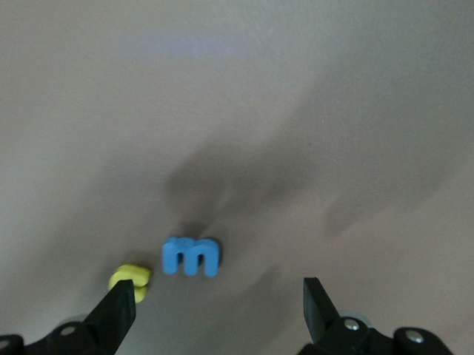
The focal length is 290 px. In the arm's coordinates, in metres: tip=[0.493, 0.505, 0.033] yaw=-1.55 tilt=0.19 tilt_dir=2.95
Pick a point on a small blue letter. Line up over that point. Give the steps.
Small blue letter: pixel (185, 247)
Going straight down, the gripper lands at: (224, 251)
Offset right in the picture ≈ -0.024 m
Offset up in the picture ≈ 0.007 m
Picture right, in the arm's axes = (cos(yaw), sin(yaw)) = (cos(-1.55), sin(-1.55)) = (0.021, -1.000)
Picture up, in the arm's axes = (-sin(yaw), cos(yaw)) = (1.000, 0.021)
Move = offset right × picture right + offset up × picture up = -0.024 × (0.021, -1.000) + 0.007 × (1.000, 0.021) = (0.006, 0.024) m
Goal = tip + move = (0.493, 0.505) + (0.006, 0.024) = (0.499, 0.529) m
Distance to move = √(0.006² + 0.024²) = 0.025 m
Lined up before moving (within 0.02 m)? 0.025 ≥ 0.02, so no
